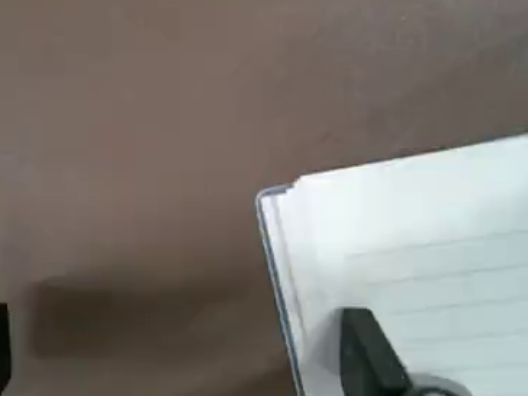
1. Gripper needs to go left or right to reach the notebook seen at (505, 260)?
right
